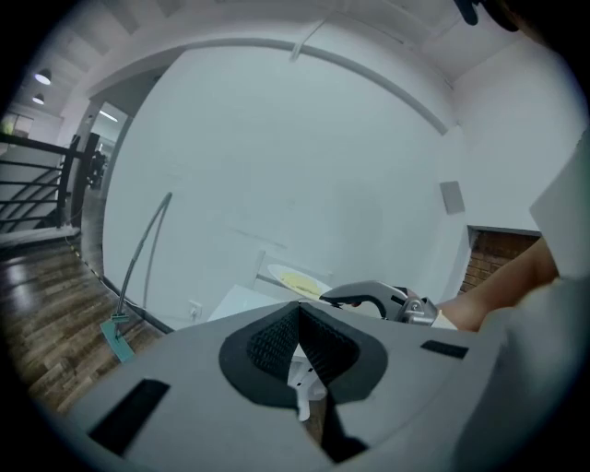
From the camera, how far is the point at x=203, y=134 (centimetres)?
The point at x=203, y=134 sits about 52.6 centimetres away.
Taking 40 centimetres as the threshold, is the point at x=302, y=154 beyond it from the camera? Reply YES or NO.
YES
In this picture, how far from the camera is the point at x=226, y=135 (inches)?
Around 21.2 inches.
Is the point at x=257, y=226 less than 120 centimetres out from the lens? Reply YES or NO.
YES
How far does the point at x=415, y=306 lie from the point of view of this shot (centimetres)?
Maybe 11.4 centimetres.
